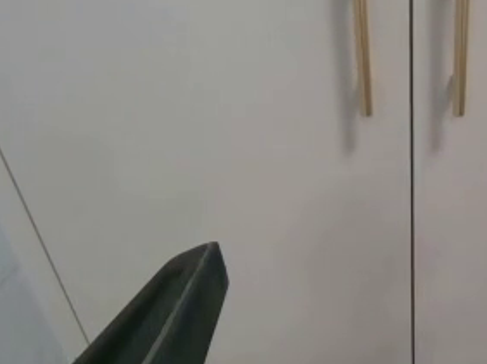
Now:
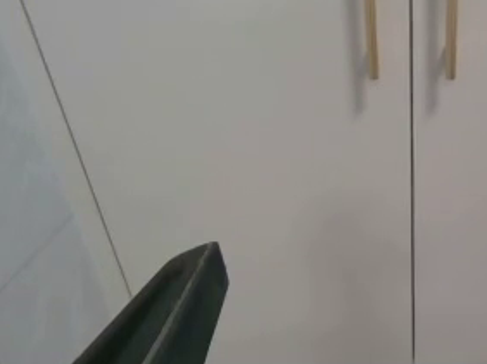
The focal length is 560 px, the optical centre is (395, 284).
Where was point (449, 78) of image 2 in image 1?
[457, 114]
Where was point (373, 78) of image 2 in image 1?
[366, 115]
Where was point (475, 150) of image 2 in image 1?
out of view
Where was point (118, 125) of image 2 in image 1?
[64, 166]
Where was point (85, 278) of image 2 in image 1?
[35, 337]
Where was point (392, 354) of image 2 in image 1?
out of view
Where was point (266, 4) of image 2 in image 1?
[236, 25]
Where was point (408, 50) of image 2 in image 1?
[408, 80]
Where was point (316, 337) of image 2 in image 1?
out of view
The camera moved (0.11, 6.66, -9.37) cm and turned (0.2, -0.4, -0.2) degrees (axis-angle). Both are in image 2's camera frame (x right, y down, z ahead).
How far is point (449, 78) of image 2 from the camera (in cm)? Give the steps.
Same point in image 1: (457, 114)
Lens distortion: small
Corrected for the turn = (457, 114) rotated by (-0.2, 0.4, 0.2) degrees = (461, 116)
Shift in y = 116 − 78 = 38 px
Pixels from centre = 116 − 284 = -168 px
Depth = (focal length × move down − pixels from centre × move ahead) ÷ shift = (560 × 6.66 − (-168) × (-9.37)) ÷ 38 = (3729.6 − 1574.16) ÷ 38 = 2155.44 ÷ 38 = 56.7 cm
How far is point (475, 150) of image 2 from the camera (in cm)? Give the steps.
Same point in image 1: out of view, so can't triangulate
Depth ≈ 62.7 cm
